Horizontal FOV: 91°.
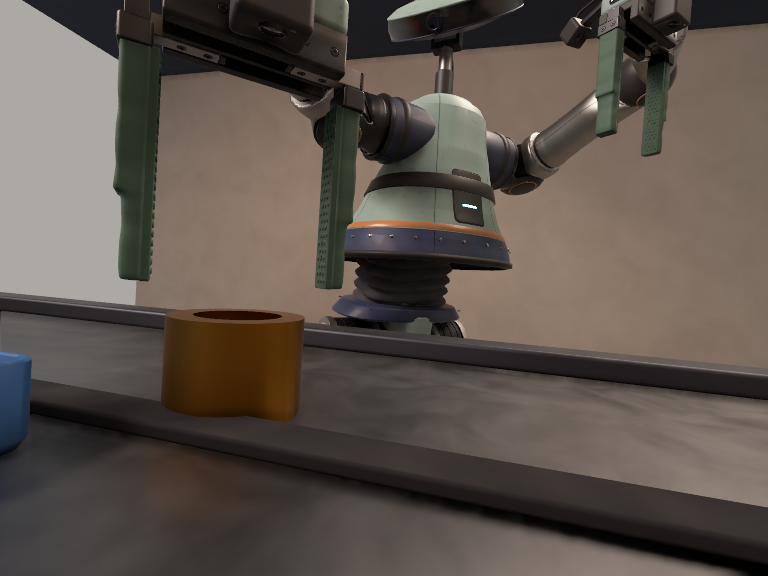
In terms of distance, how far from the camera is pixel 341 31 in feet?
0.62

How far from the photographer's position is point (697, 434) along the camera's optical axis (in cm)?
20.7

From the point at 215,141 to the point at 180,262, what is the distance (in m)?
1.30

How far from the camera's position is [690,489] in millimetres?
147

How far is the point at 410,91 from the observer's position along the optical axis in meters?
3.33

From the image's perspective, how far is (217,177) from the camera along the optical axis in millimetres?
3836

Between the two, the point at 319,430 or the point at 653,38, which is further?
the point at 653,38

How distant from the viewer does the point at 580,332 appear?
300.5cm

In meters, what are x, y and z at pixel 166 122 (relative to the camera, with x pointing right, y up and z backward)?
(-2.302, 1.752, -3.988)

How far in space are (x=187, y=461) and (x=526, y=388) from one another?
225 mm

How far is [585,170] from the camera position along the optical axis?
2988 millimetres

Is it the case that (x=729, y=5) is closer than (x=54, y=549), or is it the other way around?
(x=54, y=549)

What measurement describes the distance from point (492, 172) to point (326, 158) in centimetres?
66.0

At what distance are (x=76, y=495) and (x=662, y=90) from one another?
57.7cm

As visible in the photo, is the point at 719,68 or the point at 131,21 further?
the point at 719,68

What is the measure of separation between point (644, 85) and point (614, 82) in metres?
0.33

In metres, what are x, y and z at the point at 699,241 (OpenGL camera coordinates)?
(2.344, 0.345, -2.799)

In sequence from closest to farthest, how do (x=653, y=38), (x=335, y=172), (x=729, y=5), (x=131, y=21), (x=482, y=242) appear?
(x=131, y=21), (x=335, y=172), (x=653, y=38), (x=482, y=242), (x=729, y=5)

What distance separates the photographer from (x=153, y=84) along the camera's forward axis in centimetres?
16.0

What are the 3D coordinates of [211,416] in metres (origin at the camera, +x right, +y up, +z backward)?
(-0.076, -0.057, -0.166)

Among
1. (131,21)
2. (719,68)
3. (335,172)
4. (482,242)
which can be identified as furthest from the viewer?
(719,68)

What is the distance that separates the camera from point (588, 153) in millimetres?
2981

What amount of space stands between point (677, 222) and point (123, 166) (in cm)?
356.7
